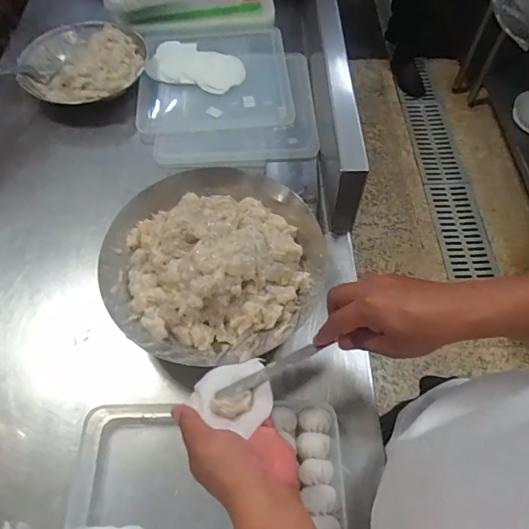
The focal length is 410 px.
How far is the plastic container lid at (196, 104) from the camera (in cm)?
83.8
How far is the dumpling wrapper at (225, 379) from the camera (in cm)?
44.5
